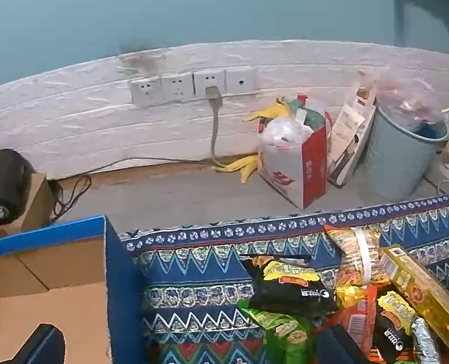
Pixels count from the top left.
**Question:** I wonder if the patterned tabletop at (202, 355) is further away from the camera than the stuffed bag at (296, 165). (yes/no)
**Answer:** No.

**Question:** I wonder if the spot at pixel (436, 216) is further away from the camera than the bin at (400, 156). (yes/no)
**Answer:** No.

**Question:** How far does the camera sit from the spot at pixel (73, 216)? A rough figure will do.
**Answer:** About 93 centimeters.

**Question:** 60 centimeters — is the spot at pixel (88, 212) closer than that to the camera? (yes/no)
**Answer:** No.

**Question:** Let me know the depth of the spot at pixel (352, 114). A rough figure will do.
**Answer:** About 90 centimeters.

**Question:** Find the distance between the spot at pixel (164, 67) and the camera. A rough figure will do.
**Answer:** About 82 centimeters.

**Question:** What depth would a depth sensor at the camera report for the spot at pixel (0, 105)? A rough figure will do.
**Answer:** About 77 centimeters.

